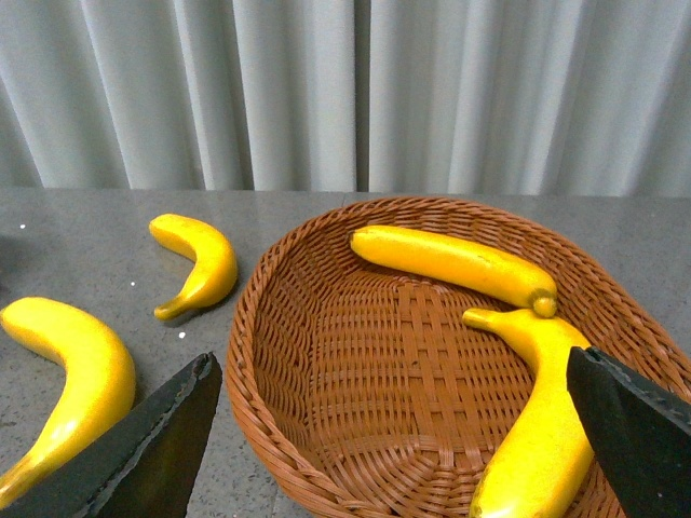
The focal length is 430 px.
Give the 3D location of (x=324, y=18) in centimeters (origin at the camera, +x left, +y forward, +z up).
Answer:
(2.7, 53.4, 30.7)

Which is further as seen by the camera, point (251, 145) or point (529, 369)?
point (251, 145)

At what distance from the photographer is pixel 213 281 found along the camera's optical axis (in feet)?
1.24

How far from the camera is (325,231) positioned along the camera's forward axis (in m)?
0.39

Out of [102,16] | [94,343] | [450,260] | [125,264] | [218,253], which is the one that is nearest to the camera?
[94,343]

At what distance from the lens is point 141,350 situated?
339 millimetres

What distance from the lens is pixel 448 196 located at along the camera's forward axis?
2.095 feet

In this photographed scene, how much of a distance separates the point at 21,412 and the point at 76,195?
442 millimetres

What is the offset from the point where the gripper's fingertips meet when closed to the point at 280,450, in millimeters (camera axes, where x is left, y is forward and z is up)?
(36, 82, -57)

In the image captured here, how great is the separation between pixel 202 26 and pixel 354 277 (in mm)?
398

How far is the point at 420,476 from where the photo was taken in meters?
0.23

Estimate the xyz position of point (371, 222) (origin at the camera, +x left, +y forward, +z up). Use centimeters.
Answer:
(-2.5, 41.7, 4.0)

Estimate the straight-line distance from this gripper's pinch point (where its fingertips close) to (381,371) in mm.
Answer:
210

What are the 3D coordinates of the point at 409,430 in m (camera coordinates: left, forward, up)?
(-0.039, 0.262, -0.101)

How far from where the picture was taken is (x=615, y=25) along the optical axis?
53.2cm

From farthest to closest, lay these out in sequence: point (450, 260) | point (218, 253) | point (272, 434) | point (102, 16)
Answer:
point (102, 16) → point (218, 253) → point (450, 260) → point (272, 434)

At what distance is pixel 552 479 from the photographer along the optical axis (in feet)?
0.63

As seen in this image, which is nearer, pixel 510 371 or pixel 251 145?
pixel 510 371

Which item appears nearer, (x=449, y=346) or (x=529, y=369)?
(x=529, y=369)

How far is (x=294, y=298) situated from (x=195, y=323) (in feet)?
0.31

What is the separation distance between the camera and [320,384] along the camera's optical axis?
0.953 feet

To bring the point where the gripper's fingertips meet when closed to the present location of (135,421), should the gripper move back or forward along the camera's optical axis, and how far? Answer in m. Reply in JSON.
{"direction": "back", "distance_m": 0.026}

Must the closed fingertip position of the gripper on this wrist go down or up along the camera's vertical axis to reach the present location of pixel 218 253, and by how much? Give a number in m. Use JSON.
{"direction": "up", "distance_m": 0.033}

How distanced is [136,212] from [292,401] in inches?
16.96

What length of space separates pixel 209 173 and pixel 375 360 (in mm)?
455

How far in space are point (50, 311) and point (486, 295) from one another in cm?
35.3

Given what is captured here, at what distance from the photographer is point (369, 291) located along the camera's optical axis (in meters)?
0.39
